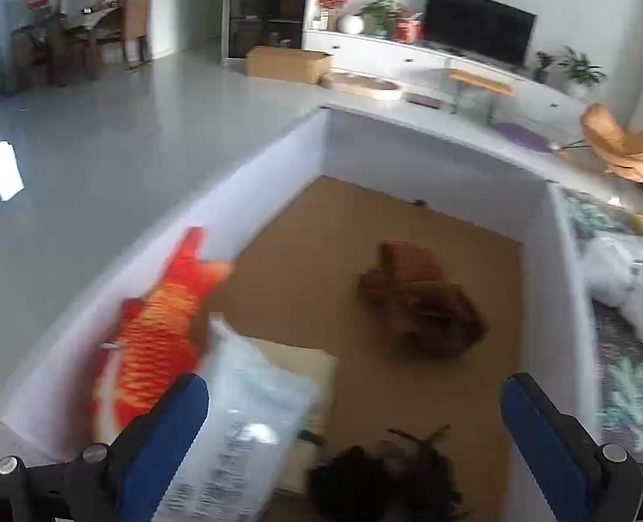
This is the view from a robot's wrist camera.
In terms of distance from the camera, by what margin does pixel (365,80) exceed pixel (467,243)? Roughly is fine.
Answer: Roughly 2189 mm.
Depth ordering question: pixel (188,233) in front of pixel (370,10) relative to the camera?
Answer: Yep.
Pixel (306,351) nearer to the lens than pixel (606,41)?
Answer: Yep.
